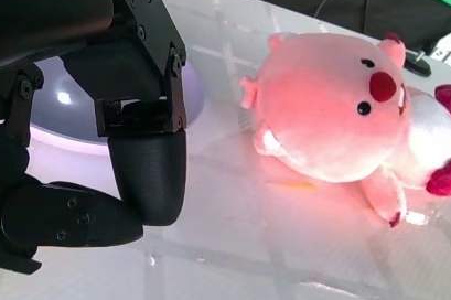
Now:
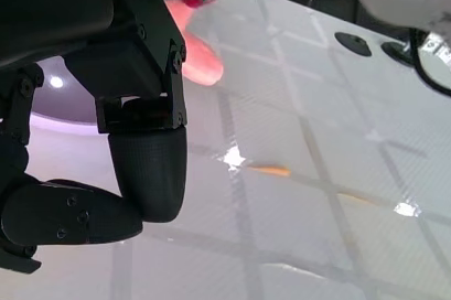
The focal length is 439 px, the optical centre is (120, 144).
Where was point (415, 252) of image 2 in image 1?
[446, 267]
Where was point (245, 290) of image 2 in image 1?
out of view
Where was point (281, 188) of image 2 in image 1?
[307, 203]
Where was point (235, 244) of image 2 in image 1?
[265, 263]
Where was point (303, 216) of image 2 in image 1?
[331, 233]
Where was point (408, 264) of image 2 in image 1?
[441, 280]
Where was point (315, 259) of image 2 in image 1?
[347, 277]
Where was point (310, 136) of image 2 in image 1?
hidden
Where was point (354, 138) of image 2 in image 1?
hidden
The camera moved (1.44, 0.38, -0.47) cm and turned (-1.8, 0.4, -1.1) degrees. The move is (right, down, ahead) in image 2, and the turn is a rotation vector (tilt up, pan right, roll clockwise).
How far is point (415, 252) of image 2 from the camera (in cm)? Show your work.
In image 1: (446, 267)
Lens distortion: too large to triangulate
Depth: about 34.8 cm
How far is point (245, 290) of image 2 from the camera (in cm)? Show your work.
In image 1: out of view, so can't triangulate
Depth: about 26.8 cm
